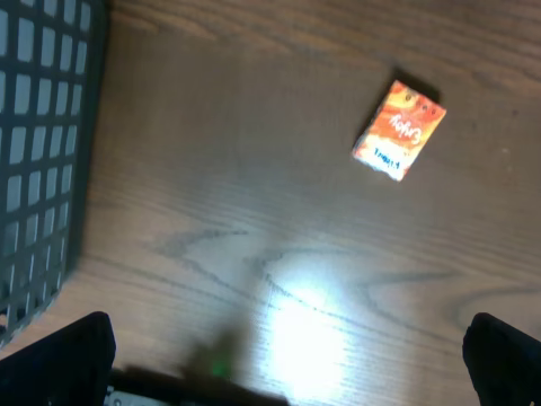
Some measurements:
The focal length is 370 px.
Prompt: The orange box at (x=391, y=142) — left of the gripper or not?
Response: no

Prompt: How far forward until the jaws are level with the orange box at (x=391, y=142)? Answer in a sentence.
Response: Along the tool axis, the orange box at (x=391, y=142) sits beyond the tool tip by 240 mm.

